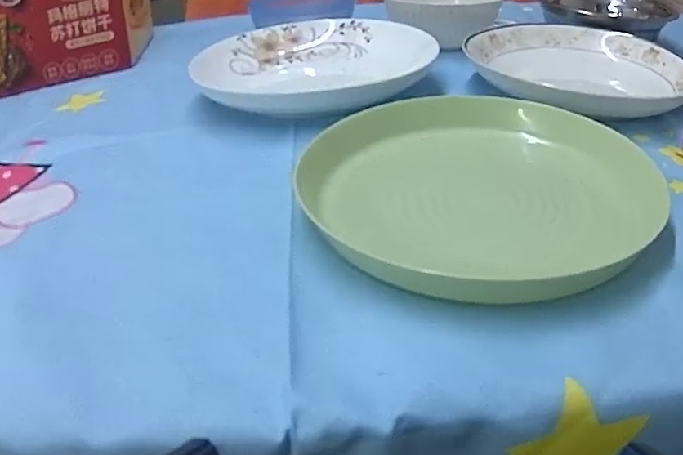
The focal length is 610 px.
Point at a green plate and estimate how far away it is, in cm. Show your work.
Position in the image: (453, 198)
Edges: (297, 195), (669, 204)
Span in the image = sqrt((669 - 297)**2 + (204 - 195)**2) = 372 px
Actual span ~ 18.1 cm
Distance = focal length * actual span / span in the image = 610 * 18.1 / 372 = 29.7 cm
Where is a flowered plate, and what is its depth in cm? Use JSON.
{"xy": [317, 65], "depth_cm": 47.3}
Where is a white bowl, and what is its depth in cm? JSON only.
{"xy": [453, 10], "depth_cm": 47.0}
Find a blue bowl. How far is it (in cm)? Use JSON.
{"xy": [285, 10], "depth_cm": 48.1}
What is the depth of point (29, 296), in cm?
24.4
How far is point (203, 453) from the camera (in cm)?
12.6
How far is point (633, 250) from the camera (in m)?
0.265
